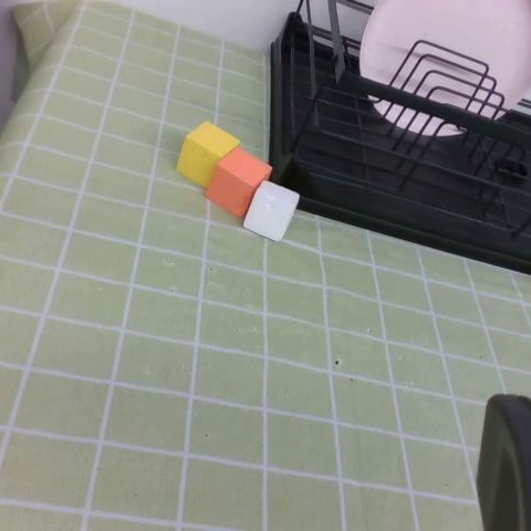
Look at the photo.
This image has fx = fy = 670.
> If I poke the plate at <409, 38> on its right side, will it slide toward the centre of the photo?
yes
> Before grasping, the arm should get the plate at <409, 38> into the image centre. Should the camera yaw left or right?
right
